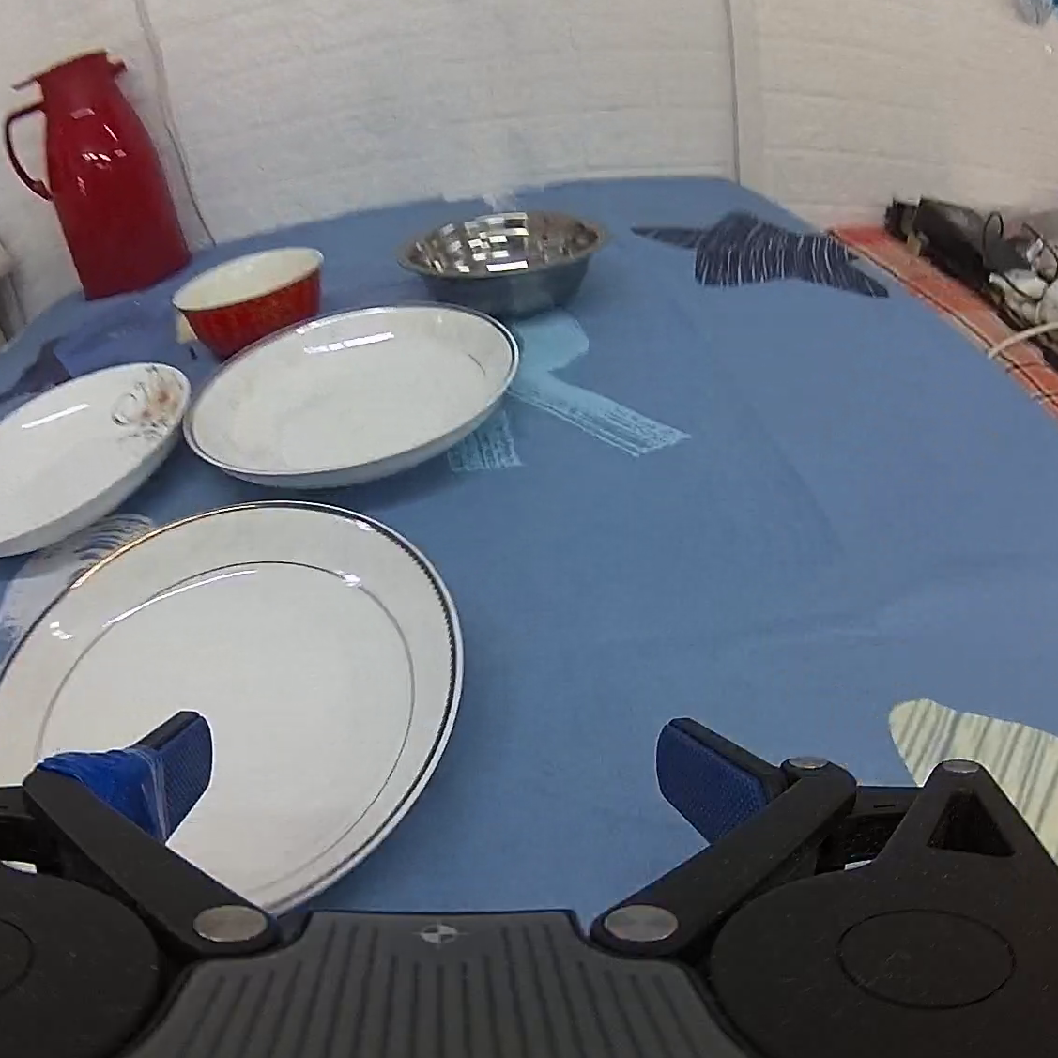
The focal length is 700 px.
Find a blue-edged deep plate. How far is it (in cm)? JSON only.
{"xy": [355, 393], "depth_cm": 39.1}
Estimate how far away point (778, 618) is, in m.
0.232
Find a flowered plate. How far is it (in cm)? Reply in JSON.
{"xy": [63, 459], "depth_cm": 40.6}
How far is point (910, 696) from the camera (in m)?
0.196
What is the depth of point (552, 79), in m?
0.679
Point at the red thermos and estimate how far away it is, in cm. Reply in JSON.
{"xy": [93, 172], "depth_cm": 62.8}
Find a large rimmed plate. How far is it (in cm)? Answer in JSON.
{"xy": [237, 681], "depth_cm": 24.0}
